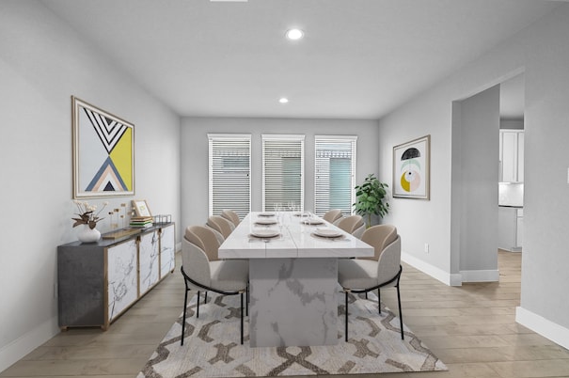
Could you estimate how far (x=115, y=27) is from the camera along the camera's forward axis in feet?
8.62

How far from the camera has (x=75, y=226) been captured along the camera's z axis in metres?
2.50

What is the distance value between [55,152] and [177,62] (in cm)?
164

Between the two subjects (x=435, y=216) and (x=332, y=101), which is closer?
(x=435, y=216)

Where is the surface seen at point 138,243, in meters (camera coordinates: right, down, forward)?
(-1.54, 0.57, 3.04)

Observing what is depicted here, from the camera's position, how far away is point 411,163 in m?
4.76

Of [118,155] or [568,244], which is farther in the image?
[118,155]

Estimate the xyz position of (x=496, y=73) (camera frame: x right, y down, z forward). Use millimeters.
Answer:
(2172, -1182, 3033)

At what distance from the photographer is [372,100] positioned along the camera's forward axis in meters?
4.84

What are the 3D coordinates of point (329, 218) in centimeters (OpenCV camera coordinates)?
(67, 44, 434)

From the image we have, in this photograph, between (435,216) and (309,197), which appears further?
(309,197)

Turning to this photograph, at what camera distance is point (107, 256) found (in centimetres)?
243

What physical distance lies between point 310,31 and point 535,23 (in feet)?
6.43

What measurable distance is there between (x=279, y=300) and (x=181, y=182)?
441cm

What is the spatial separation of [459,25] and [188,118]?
482 centimetres

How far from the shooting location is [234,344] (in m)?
2.25

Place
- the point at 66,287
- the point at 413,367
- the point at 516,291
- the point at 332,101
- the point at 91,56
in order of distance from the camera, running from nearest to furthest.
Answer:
the point at 413,367 < the point at 66,287 < the point at 91,56 < the point at 516,291 < the point at 332,101

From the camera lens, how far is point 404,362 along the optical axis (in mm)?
2047

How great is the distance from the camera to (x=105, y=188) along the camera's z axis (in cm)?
312

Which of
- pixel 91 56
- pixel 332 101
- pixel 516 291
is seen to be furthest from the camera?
pixel 332 101

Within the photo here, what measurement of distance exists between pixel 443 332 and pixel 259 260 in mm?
1746

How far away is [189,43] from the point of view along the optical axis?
9.55 feet

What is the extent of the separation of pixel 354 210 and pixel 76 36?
5.36 meters
